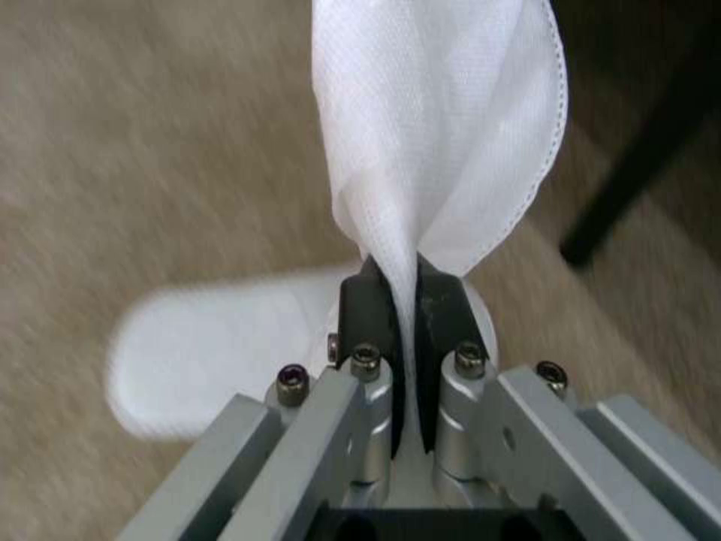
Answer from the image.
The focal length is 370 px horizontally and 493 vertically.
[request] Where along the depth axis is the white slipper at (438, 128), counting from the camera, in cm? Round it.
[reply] 13 centimeters
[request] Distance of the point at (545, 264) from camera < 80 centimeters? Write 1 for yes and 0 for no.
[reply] 1
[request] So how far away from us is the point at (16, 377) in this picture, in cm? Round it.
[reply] 26 centimeters
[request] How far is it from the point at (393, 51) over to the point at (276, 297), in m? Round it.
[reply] 0.20 meters
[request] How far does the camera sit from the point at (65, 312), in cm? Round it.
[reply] 28 centimeters
